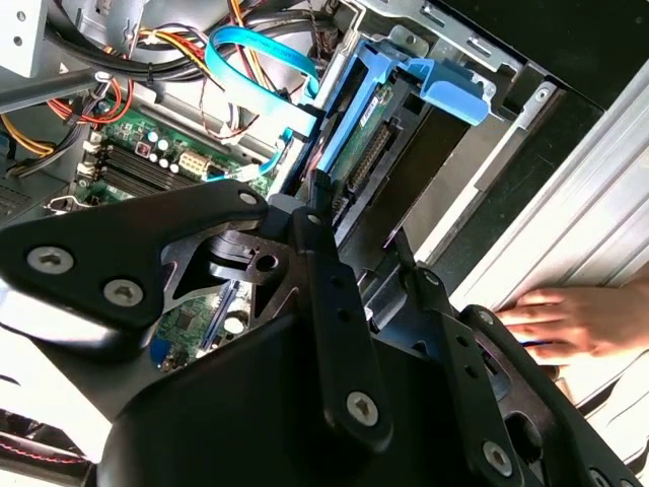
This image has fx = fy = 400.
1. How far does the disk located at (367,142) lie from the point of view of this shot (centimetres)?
14.1 cm
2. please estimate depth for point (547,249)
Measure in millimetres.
392 mm
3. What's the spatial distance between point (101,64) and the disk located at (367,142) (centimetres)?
19.4 cm
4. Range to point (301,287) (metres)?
0.091 m
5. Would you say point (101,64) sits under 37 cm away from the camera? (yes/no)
yes
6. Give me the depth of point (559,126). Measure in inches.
6.4 in
